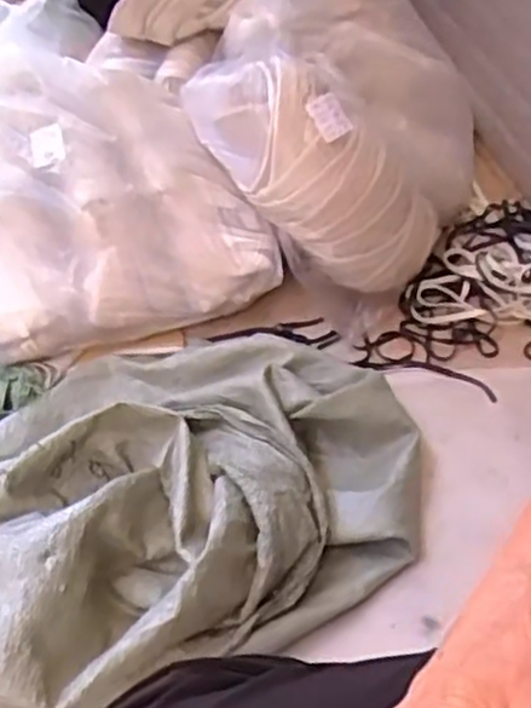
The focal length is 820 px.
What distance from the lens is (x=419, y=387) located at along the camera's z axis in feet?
3.255

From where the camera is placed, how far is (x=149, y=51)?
1384mm

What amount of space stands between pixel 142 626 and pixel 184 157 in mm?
649

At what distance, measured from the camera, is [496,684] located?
0.721 feet

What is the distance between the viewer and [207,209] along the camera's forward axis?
3.558 feet

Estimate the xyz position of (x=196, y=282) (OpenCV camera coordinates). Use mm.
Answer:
(-91, -93, 1073)

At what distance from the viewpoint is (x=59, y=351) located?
1.049m

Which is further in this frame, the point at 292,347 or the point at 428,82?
the point at 428,82

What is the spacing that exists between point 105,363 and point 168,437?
0.189 m

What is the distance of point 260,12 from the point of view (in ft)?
3.576

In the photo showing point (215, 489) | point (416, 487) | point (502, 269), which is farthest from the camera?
point (502, 269)

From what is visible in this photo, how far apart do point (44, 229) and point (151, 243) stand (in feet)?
0.453

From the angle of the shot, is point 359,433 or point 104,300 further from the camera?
point 104,300

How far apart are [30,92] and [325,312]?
1.639ft

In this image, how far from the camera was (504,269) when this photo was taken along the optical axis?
109.7 cm

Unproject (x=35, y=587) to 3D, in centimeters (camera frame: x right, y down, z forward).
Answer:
(-19.5, 19.8, 68.4)

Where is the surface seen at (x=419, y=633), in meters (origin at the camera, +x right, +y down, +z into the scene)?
(0.144, 0.263, 0.769)

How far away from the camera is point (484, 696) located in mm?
219

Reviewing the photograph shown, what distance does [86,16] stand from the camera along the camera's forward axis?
5.353 feet

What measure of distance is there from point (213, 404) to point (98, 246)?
0.981 ft

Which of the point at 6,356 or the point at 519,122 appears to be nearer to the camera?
the point at 6,356

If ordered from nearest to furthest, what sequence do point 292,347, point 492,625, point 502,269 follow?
1. point 492,625
2. point 292,347
3. point 502,269

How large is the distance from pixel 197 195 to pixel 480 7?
50.9 centimetres
